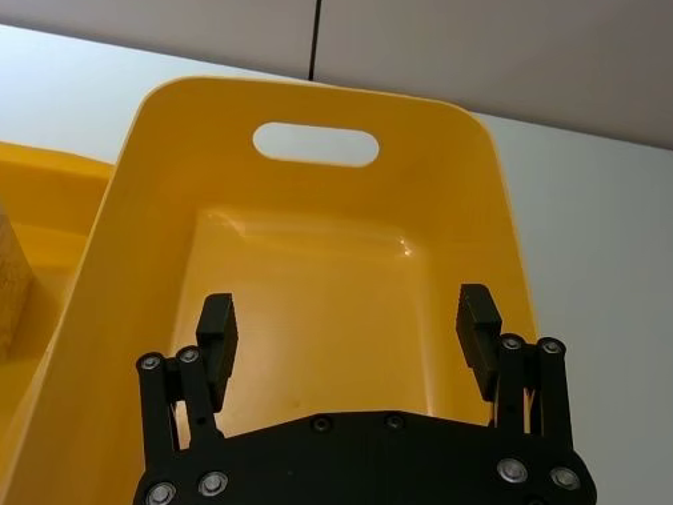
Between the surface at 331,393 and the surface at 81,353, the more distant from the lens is the surface at 331,393.
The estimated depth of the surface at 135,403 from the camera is 27.9 centimeters.
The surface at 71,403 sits 21.3 centimeters from the camera.
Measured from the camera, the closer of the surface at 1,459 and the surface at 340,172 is the surface at 1,459.
